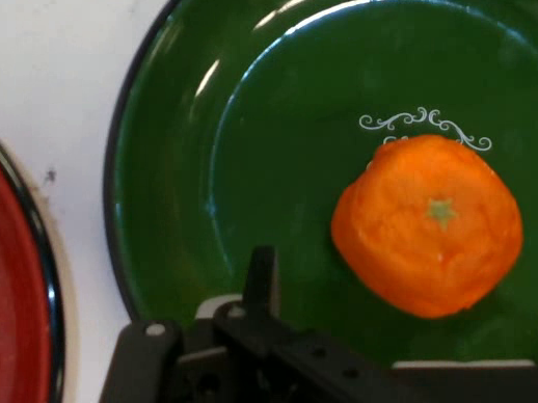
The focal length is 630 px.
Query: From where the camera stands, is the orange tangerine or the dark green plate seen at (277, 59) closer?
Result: The orange tangerine.
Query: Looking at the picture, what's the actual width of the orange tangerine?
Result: 58 mm.
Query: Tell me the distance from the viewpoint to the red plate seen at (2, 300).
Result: 241 mm.
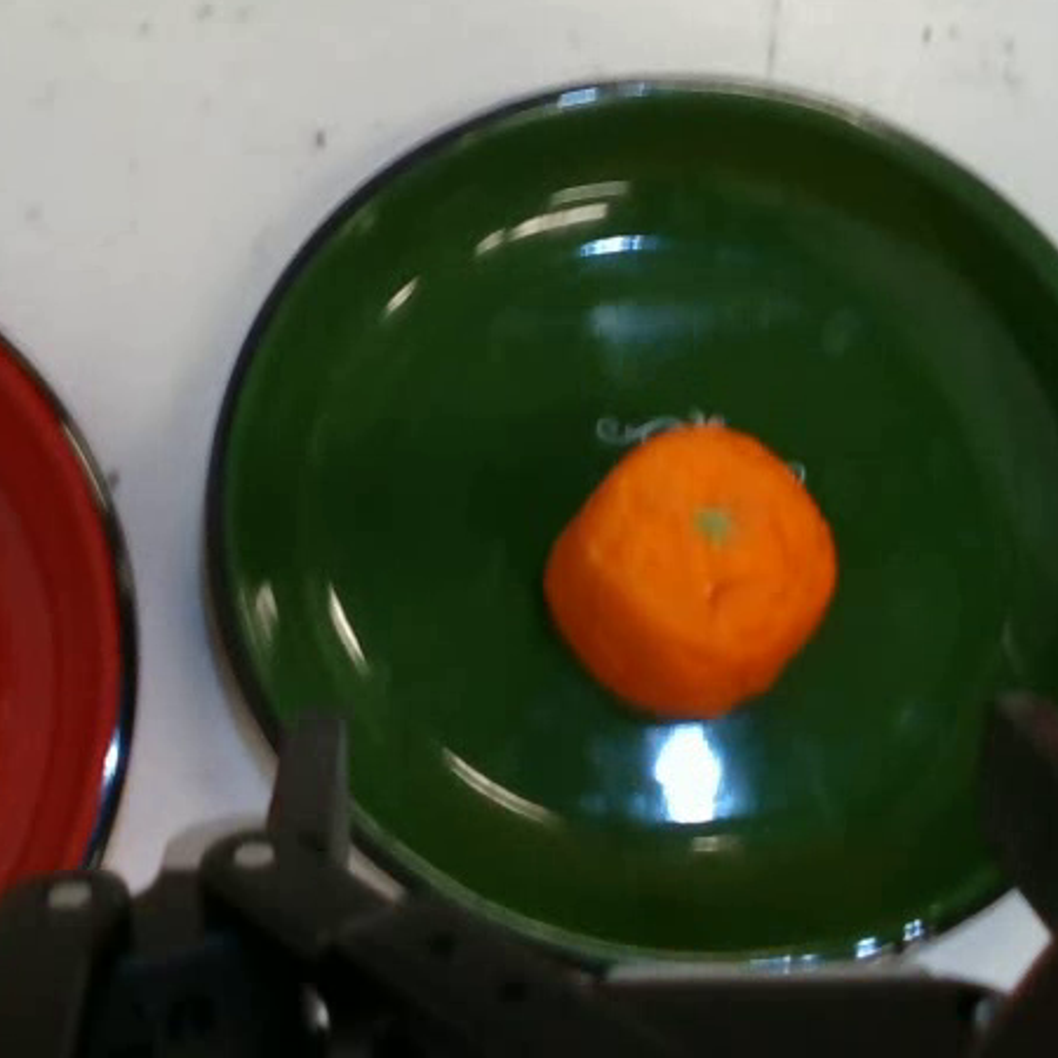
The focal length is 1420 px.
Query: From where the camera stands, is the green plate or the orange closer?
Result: The orange.
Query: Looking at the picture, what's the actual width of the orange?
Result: 57 mm.
